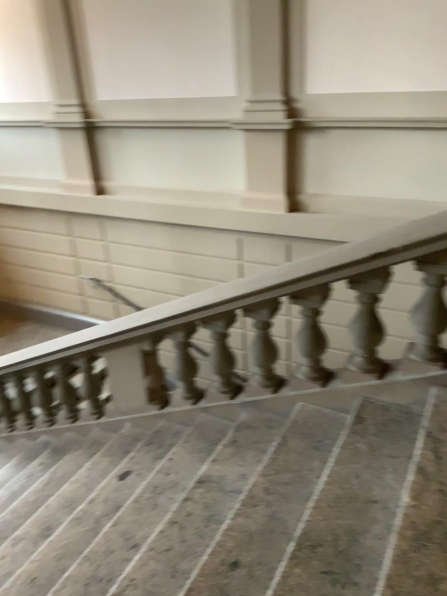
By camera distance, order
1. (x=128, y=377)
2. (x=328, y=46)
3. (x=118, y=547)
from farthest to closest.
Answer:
(x=328, y=46) → (x=128, y=377) → (x=118, y=547)

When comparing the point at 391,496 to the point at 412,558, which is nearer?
the point at 412,558

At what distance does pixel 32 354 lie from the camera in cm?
387

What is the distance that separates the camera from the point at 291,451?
2.47m

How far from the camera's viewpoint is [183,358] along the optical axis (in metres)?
3.24

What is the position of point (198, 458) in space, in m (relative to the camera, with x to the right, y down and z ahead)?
(-0.14, 0.97, 2.87)

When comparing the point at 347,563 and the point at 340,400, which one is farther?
the point at 340,400

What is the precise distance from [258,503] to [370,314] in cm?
103

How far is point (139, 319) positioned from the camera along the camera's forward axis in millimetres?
3273

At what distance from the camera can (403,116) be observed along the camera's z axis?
4.39 meters

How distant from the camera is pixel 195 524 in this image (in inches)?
89.4

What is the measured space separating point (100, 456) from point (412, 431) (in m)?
2.14

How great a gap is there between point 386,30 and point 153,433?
3.81m

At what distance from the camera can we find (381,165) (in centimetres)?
467

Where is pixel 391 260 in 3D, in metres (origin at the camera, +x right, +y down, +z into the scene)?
(0.76, -0.14, 2.24)

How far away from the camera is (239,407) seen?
3084mm

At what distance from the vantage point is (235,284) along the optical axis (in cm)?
292

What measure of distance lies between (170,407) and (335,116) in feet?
10.2

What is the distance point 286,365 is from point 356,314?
559 mm

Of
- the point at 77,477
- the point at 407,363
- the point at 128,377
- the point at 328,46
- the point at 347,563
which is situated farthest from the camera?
the point at 328,46

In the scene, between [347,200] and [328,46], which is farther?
[347,200]

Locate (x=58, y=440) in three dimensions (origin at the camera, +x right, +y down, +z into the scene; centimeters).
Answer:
(-135, 122, 407)

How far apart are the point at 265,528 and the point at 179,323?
1.33 metres
